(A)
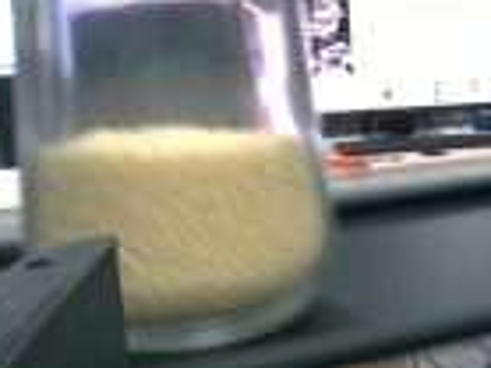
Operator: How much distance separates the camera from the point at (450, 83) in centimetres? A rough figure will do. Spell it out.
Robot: one hundred seventy-six centimetres
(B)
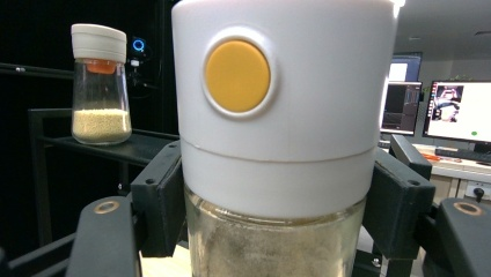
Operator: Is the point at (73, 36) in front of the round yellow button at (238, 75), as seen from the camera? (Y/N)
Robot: N
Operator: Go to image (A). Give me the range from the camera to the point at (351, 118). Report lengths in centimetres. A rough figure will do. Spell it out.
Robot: one hundred eighty-three centimetres
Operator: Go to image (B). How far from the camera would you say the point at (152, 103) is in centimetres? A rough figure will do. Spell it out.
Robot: one hundred thirty-five centimetres
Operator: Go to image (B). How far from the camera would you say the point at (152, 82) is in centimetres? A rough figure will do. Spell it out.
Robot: one hundred thirty-three centimetres
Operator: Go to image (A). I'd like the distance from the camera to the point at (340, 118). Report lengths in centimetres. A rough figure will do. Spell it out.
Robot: one hundred eighty-three centimetres
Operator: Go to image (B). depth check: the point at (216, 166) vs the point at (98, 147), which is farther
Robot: the point at (98, 147)
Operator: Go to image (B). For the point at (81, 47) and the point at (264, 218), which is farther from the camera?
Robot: the point at (81, 47)
